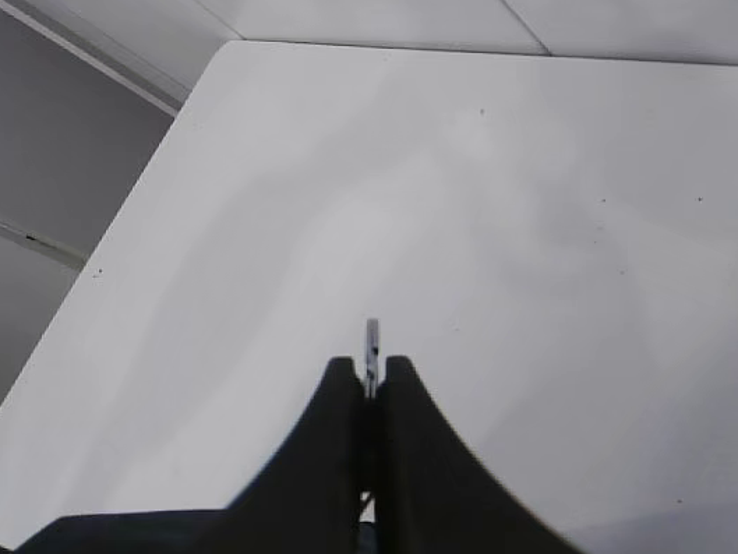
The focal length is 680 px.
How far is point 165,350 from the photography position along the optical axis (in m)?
0.490

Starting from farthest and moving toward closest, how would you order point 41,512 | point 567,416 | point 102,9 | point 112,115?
point 112,115 > point 102,9 > point 41,512 > point 567,416

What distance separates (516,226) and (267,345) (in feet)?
0.564

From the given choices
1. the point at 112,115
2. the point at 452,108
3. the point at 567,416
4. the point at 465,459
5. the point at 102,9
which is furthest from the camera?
the point at 112,115

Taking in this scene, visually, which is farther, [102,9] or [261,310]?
[102,9]

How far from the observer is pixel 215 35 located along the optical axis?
0.620 metres

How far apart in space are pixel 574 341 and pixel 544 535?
201 millimetres

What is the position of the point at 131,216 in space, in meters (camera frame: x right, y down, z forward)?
(-0.223, -0.057, 0.647)

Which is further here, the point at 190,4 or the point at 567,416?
the point at 190,4

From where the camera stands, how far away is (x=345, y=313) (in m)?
0.365

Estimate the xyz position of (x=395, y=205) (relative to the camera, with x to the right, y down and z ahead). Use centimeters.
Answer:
(1.4, -3.9, 37.2)

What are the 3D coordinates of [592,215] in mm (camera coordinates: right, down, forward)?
(91, -25, 279)

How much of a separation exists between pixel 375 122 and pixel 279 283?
11.6 cm

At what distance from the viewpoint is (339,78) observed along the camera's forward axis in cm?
47.2

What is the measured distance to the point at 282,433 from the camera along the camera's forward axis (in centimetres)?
36.1

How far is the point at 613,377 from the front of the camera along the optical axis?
0.245 metres

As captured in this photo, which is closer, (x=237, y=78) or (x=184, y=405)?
(x=184, y=405)

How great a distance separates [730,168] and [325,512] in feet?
0.745

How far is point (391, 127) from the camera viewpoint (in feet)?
1.331

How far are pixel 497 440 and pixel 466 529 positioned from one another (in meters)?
0.204

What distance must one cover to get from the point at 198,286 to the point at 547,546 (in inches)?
17.72

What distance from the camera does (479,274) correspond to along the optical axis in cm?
30.8

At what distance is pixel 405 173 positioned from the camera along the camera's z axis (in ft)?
1.240
